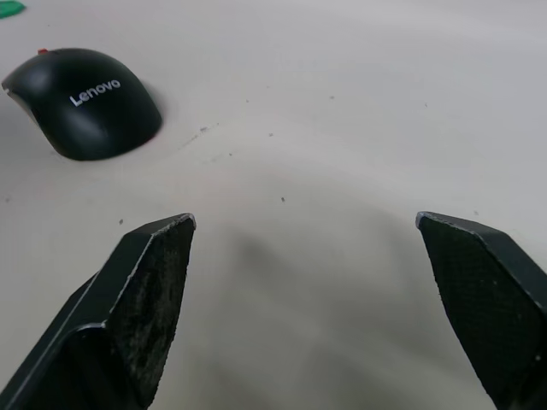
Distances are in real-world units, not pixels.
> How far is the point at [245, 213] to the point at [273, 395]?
About 74 millimetres
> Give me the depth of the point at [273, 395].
About 96 millimetres
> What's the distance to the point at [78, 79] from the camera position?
About 176 millimetres
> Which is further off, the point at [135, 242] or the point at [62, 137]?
The point at [62, 137]
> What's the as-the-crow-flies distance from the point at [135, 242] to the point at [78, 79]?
About 147 millimetres
